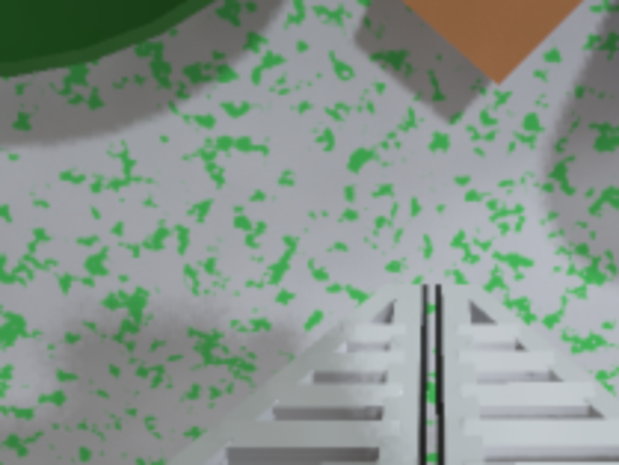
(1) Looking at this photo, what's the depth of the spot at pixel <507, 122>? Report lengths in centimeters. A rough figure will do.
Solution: 24 centimeters
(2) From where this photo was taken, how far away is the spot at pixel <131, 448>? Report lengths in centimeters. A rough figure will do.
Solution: 32 centimeters
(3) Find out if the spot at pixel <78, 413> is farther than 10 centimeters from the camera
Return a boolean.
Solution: true
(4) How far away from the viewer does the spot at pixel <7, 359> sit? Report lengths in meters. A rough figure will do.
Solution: 0.30 meters
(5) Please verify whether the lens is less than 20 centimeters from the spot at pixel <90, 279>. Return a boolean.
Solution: false
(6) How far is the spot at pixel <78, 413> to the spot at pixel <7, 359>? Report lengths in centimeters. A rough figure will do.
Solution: 3 centimeters
